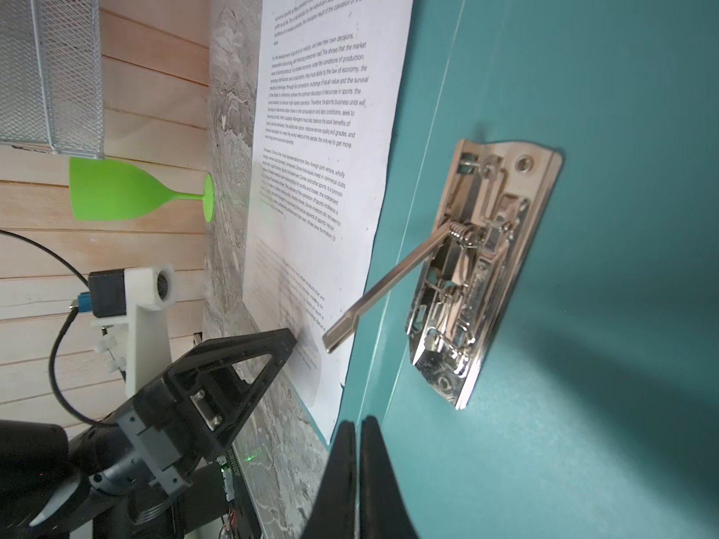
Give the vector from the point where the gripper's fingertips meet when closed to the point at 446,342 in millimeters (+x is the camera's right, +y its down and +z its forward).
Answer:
(41, -20, 35)

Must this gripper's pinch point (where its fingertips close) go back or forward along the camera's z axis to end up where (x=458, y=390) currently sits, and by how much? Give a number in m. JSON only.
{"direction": "forward", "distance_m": 0.033}

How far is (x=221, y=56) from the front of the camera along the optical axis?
0.391 metres

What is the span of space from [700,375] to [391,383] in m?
0.113

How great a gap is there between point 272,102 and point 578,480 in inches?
11.81

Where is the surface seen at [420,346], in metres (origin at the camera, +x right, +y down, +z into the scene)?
(0.028, 0.034, 0.142)

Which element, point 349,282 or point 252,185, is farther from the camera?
point 252,185

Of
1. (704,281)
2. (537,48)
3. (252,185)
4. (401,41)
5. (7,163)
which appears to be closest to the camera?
(704,281)

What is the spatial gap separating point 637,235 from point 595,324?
2.6cm

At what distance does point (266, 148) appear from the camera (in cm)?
28.4

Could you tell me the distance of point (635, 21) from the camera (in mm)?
81

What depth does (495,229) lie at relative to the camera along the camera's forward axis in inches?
4.38

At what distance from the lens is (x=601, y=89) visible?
87 millimetres

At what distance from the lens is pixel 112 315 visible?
0.204 m

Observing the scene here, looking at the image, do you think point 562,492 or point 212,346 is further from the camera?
point 212,346

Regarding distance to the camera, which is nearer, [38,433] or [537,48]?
[537,48]

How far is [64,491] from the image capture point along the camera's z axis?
0.621ft

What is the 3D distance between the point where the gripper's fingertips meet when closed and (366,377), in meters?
0.084

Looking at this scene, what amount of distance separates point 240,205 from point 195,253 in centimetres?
30.8

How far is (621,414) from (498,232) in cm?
6.0

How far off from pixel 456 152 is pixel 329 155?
0.099 m

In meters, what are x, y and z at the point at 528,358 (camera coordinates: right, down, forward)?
(0.058, 0.029, 0.107)

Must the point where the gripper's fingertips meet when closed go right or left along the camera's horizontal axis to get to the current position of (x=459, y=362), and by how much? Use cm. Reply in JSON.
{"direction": "right", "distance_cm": 4.5}

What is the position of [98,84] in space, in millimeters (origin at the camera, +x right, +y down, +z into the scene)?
(-331, -220, 367)

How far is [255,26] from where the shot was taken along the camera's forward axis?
0.294 m

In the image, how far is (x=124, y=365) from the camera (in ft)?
0.713

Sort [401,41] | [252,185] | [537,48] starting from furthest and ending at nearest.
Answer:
[252,185], [401,41], [537,48]
